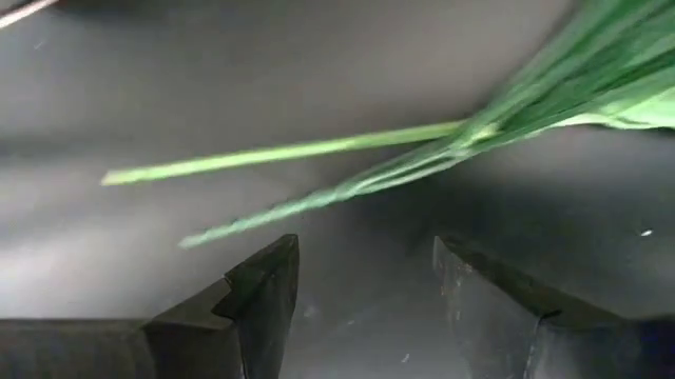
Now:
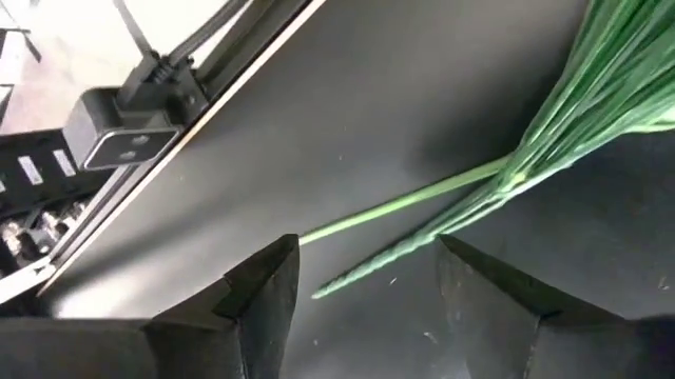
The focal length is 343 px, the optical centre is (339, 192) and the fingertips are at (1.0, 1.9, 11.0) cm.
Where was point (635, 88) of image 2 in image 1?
[624, 61]
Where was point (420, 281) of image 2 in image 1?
[323, 242]
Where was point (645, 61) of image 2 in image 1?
[647, 35]
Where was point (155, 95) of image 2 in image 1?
out of view
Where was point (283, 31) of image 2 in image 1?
out of view
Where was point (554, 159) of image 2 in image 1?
[528, 120]
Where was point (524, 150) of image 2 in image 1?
[502, 101]
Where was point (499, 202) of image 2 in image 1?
[447, 162]
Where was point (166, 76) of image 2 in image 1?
out of view
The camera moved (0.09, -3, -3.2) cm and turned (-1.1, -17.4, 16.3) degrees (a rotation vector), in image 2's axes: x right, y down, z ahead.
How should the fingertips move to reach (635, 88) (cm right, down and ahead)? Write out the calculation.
In image 1: (624, 61)
Lens distortion: small
Without the rotation = (624, 61) rotated by (1.1, 17.4, -16.3) degrees = (792, -122)
Parallax in y = -122 - 88 = -210 px
Pixels from centre = -122 - 192 = -314 px
Depth = (focal length * move down - pixels from centre * move ahead) / parallax = (343 * (-3) - (-314) * (-3.2)) / (-210) = (-1029 - 1004.8) / (-210) = -2033.8 / (-210) = 9.7 cm
Right of the camera ≈ 8.5 cm
Down from the camera ≈ -3.0 cm
Offset = (right, down, depth) - fingertips = (8.5, -3.0, 9.7) - (1.0, 1.9, 11.0) = (7.5, -4.9, -1.3) cm
Is that point where the fingertips would close? no
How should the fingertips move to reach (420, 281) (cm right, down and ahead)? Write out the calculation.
In image 1: (323, 242)
Lens distortion: small
Without the rotation = (323, 242) rotated by (1.1, 17.4, -16.3) degrees = (442, 225)
Parallax in y = 225 - 281 = -56 px
Pixels from centre = 225 - 192 = 33 px
Depth = (focal length * move down - pixels from centre * move ahead) / parallax = (343 * (-3) - 33 * (-3.2)) / (-56) = (-1029 - (-105.6)) / (-56) = -923.4 / (-56) = 16.5 cm
Right of the camera = (x - centre x) * depth / focal length = (420 - 339) * 16.5 / 343 = 3.9 cm
Down from the camera = (y - centre y) * depth / focal length = (281 - 192) * 16.5 / 343 = 4.3 cm
Offset = (right, down, depth) - fingertips = (3.9, 4.3, 16.5) - (1.0, 1.9, 11.0) = (2.9, 2.4, 5.5) cm
Is that point where the fingertips would close? no
